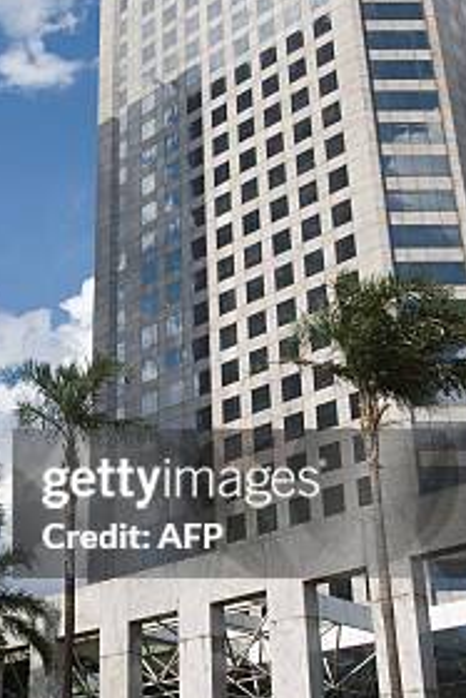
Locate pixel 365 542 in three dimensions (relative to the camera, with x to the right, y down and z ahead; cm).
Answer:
(380, 561, 3439)

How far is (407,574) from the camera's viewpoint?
3325 cm

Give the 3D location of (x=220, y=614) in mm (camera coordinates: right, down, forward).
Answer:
(-464, 8536, 37750)

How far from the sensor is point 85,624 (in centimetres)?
4206

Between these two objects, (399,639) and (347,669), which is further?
(347,669)

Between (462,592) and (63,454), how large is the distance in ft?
137

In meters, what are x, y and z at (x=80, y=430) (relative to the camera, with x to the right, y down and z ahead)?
(-5.07, 2.70, 37.92)

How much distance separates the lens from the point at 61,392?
3747 centimetres

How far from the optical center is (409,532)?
3332 centimetres

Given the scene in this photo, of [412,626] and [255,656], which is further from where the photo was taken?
[255,656]

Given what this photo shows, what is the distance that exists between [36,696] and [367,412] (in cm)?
1907

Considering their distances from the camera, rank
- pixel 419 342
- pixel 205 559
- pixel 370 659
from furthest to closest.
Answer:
1. pixel 370 659
2. pixel 205 559
3. pixel 419 342

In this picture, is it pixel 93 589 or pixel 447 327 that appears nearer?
pixel 447 327

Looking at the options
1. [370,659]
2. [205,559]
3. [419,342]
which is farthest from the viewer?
[370,659]

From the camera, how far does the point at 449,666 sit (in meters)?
49.8

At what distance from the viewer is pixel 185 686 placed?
37.7 metres

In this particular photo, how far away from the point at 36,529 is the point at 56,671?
17.9ft

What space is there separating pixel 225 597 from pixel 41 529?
10.9 m

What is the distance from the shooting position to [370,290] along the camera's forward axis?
31.6 metres

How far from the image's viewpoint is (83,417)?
37483 millimetres

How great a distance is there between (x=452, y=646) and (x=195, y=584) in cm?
1649

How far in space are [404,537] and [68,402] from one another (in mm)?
11511

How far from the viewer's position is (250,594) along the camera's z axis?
121 ft
